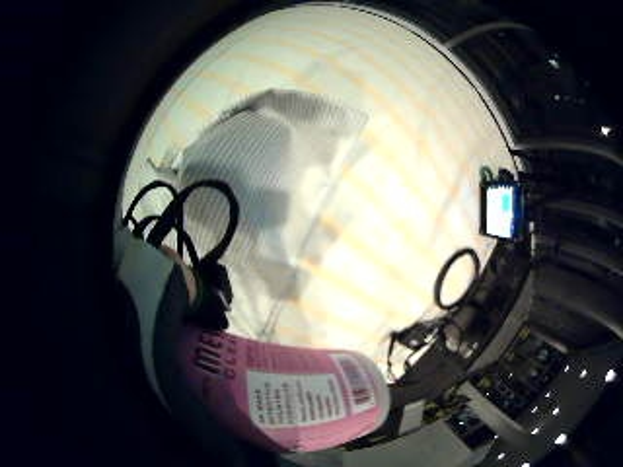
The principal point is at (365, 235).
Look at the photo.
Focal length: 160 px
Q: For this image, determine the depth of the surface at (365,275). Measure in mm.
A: It's 237 mm away.
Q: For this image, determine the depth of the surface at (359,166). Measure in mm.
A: It's 199 mm away.
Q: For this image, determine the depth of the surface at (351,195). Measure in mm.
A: It's 204 mm away.
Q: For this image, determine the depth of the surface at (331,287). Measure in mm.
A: It's 222 mm away.
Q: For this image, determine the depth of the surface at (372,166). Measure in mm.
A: It's 205 mm away.
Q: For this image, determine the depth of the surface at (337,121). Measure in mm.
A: It's 171 mm away.
